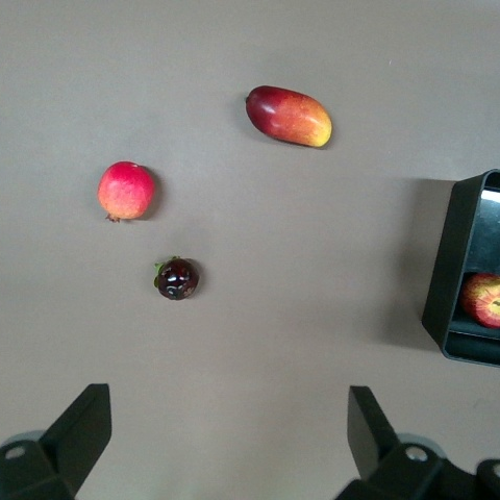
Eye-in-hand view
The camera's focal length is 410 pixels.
**Question:** Which way do you tap the plain pink-red round fruit located at (127, 184), left or right in this view, to open the gap between it and the oblong red-yellow mango-shaped fruit located at (286, 115)?
**Answer:** left

**Question:** Making a two-panel strip of the plain pink-red round fruit located at (127, 184) and the oblong red-yellow mango-shaped fruit located at (286, 115) arranged as they are in the photo, which panel goes on the left, the plain pink-red round fruit located at (127, 184) or the oblong red-yellow mango-shaped fruit located at (286, 115)?
**Answer:** the plain pink-red round fruit

